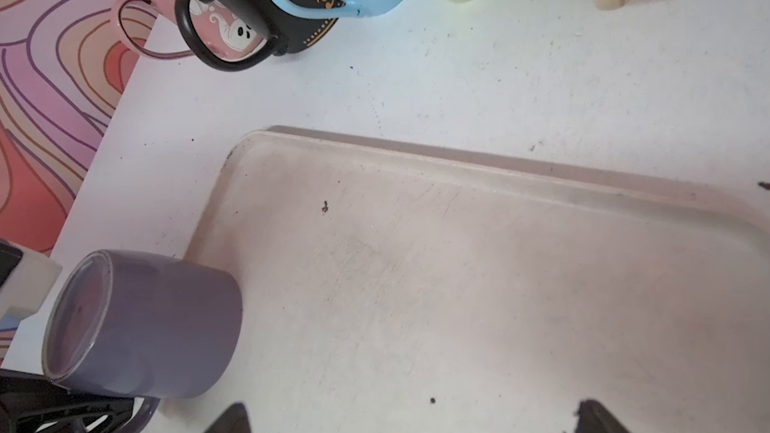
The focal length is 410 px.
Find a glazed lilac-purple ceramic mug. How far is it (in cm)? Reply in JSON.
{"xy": [151, 326], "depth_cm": 25.3}
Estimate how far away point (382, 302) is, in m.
0.239
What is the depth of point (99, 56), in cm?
63.8
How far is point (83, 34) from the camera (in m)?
0.618
